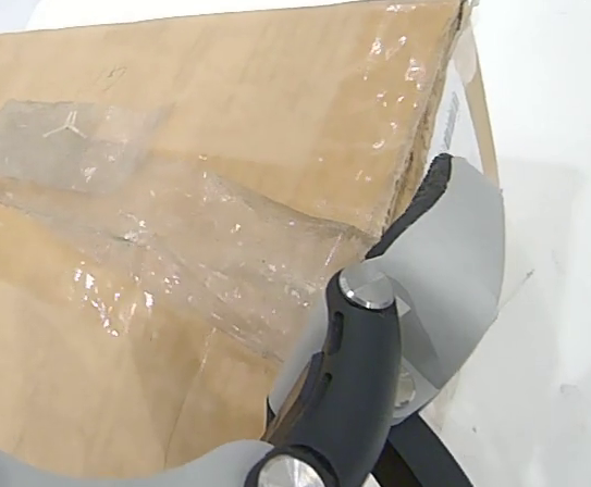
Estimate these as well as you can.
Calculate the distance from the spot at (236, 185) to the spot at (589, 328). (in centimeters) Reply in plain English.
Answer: Between the spot at (236, 185) and the spot at (589, 328), the distance is 20.0 cm.
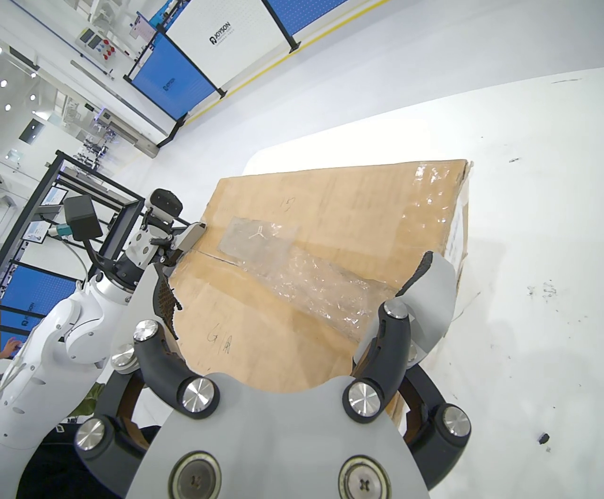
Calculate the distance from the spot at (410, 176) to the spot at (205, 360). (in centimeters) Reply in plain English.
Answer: Between the spot at (410, 176) and the spot at (205, 360), the distance is 23.9 cm.
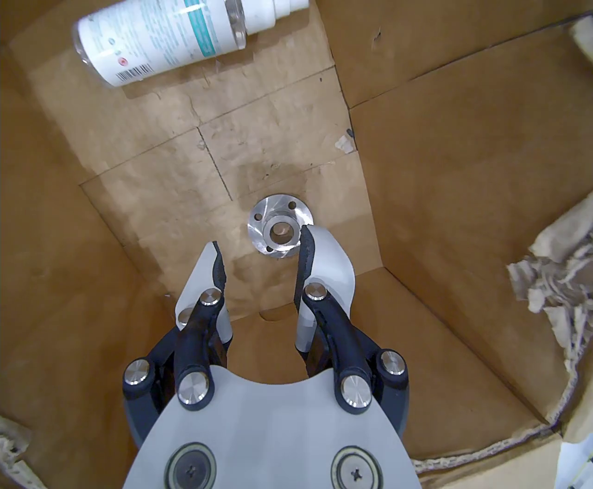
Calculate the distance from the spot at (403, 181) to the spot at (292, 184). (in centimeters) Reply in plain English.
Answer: Between the spot at (403, 181) and the spot at (292, 184), the distance is 8.6 cm.
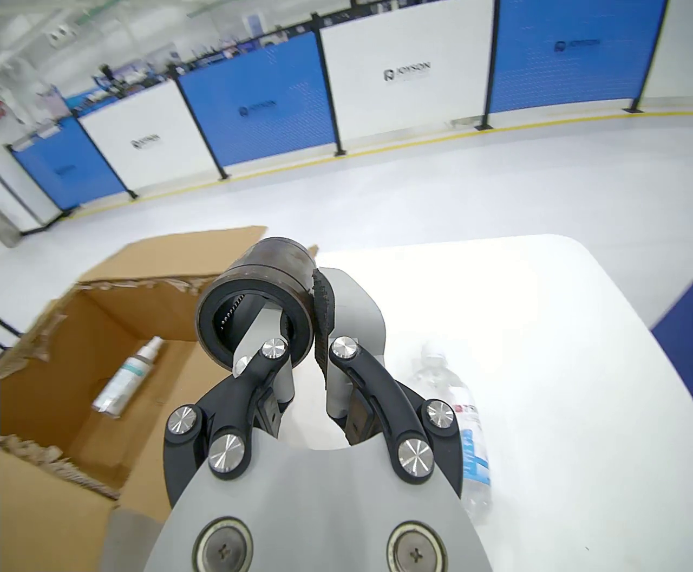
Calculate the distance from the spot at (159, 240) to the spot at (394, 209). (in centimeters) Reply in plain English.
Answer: Between the spot at (159, 240) and the spot at (394, 209), the distance is 162.9 cm.
